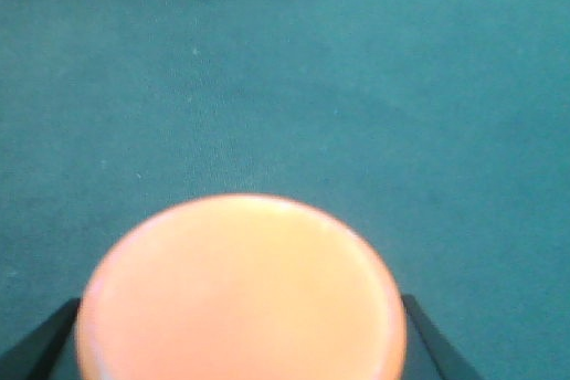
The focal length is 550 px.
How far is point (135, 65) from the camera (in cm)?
60.3
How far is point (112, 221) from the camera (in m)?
0.474
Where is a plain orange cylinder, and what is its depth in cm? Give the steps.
Location: (241, 327)
Edge pixels: (77, 330), (404, 330)
Apparent span = 404 - 77 = 327 px
Physical span: about 4.6 cm
Distance = focal length * physical span / apparent span = 550 * 4.6 / 327 = 7.7 cm
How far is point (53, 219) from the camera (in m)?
0.475
